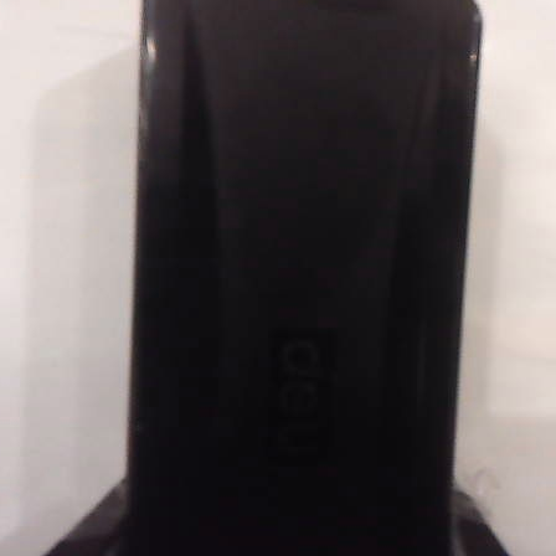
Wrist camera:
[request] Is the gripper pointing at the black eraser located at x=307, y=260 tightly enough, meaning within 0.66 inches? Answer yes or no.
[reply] No.
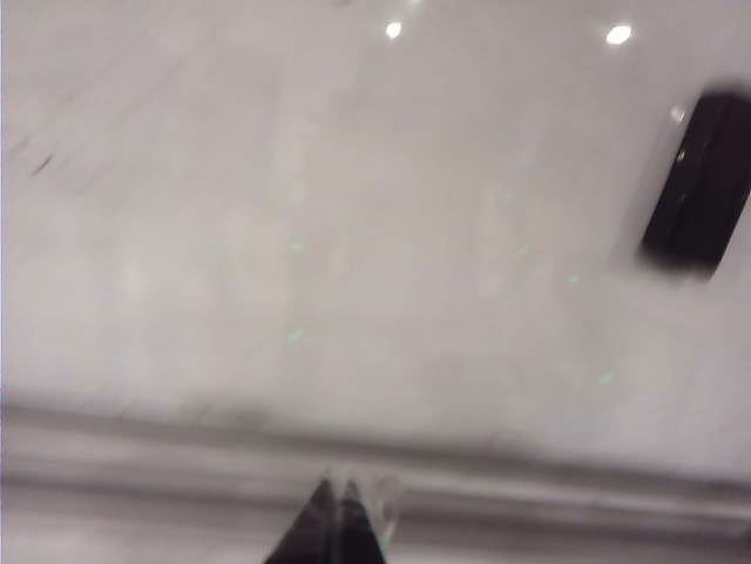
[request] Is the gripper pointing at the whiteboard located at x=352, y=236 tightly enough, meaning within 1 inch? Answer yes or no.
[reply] No.
